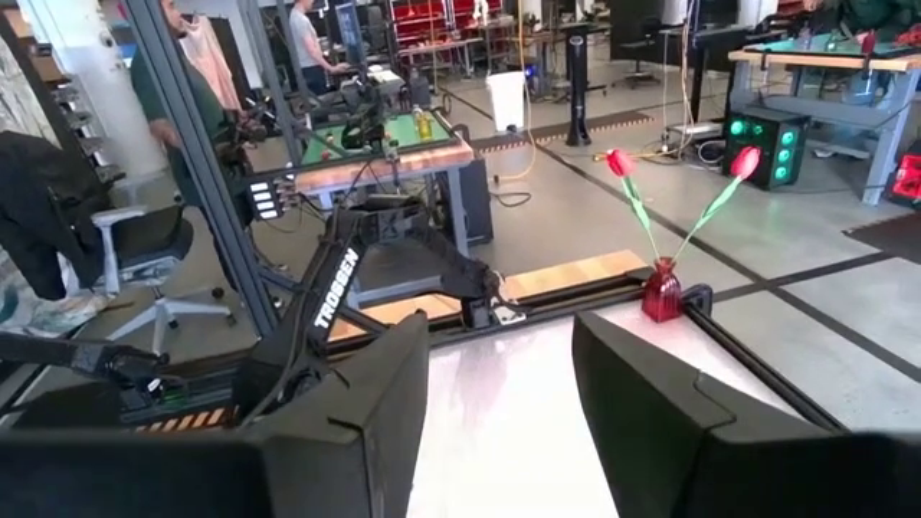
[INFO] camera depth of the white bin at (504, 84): 5.022 meters
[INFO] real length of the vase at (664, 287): 0.116 meters
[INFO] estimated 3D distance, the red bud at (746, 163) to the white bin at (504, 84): 4.664 meters
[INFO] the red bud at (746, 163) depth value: 0.688 meters
